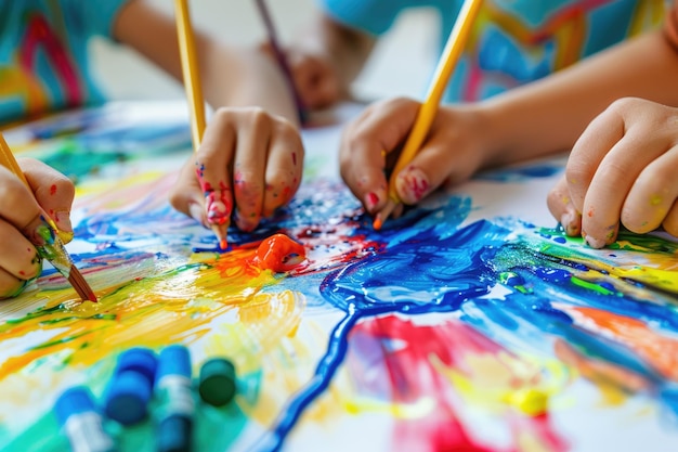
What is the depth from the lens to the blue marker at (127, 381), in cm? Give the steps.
Edge pixels: (142, 347), (122, 423)
Real span parallel to the image plane ≈ 3.8 cm
Span in the image = √((142 − 122)² + (423 − 347)²) = 79 px
Focal length ≈ 640 px
Distance = focal length × real span ÷ span in the image = 640 × 3.8 ÷ 79 = 30.8 cm
